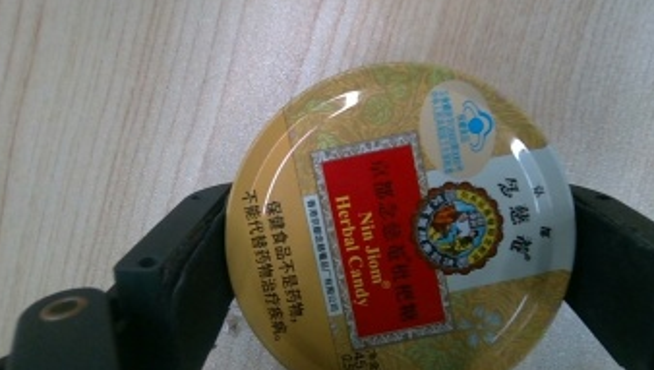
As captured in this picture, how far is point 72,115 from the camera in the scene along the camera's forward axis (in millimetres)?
111

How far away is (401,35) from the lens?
0.10 meters

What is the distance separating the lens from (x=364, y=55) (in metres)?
0.10

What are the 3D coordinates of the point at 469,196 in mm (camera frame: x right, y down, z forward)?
(25, 2, 73)

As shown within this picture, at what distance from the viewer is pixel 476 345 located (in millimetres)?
75

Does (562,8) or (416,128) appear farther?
(562,8)

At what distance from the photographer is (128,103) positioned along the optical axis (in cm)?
11.0

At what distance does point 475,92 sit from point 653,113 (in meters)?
0.06

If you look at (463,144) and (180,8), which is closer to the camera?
(463,144)

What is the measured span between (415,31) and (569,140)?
48mm

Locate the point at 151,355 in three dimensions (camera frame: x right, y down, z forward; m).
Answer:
(-0.028, 0.027, 0.068)

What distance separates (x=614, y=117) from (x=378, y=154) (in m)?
0.07

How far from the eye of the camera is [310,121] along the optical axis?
7.3 cm

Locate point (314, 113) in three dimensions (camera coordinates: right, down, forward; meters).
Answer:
(-0.002, -0.012, 0.073)

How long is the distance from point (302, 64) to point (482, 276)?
2.59 inches

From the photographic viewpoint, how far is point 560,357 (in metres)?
0.11

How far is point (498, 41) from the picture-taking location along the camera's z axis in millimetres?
102

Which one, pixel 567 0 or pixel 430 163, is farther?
pixel 567 0

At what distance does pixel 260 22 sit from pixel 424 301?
0.08m

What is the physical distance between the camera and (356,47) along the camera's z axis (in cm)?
10.5

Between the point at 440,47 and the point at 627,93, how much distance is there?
4.9cm
